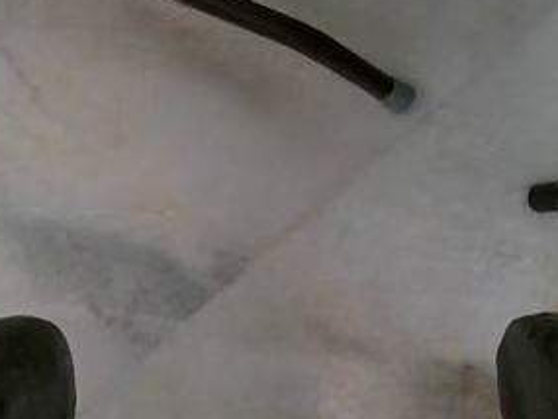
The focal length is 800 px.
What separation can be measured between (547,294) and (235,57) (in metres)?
0.332

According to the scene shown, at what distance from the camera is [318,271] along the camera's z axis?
67.4 centimetres

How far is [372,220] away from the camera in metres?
0.684

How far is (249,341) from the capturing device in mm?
661

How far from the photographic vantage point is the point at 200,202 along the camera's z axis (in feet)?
2.261

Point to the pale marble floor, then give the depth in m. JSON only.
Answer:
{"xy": [212, 165], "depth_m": 0.697}

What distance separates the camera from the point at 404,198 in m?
0.688

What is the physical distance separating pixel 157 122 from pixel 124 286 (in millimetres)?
149

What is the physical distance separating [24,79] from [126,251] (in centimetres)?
19.0

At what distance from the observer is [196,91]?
0.712 meters

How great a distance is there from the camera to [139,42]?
72.5cm

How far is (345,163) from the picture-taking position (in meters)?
0.696

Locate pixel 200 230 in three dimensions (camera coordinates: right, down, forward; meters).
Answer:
(-0.068, 0.019, 0.684)

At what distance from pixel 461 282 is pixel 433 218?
59 millimetres

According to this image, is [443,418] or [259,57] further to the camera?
[259,57]

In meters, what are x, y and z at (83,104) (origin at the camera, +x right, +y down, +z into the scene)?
(-0.177, -0.094, 0.713)
